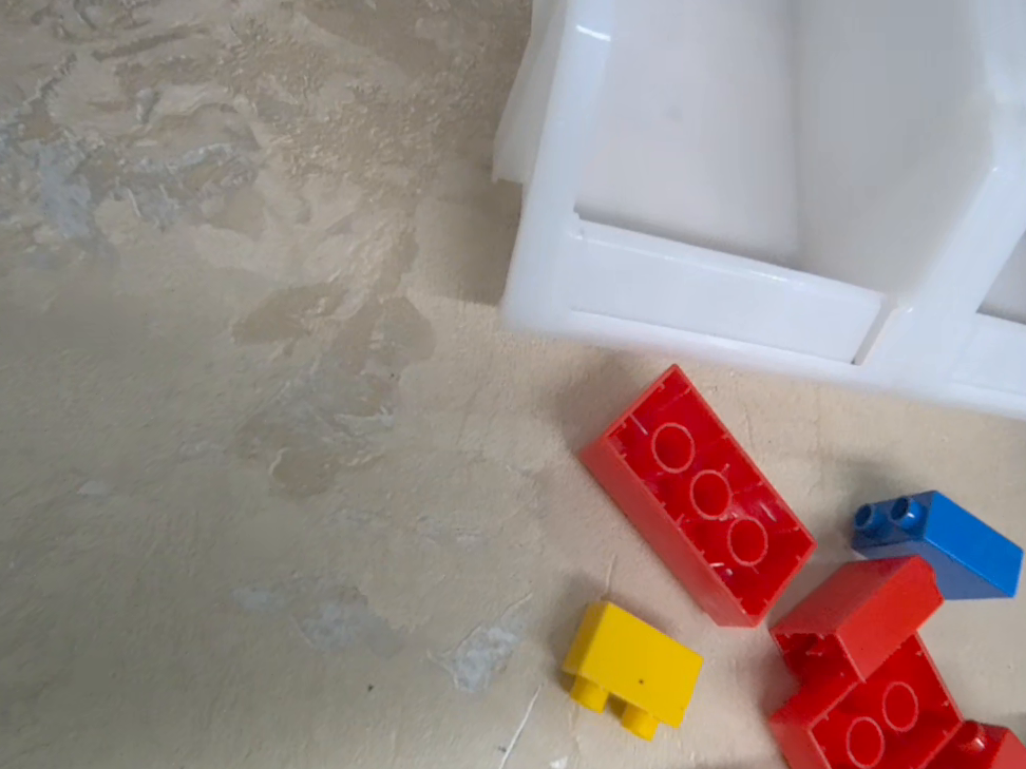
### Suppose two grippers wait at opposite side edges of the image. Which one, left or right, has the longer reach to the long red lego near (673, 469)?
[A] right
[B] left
[B]

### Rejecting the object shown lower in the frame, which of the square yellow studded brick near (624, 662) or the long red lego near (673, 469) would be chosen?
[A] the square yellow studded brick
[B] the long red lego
[B]

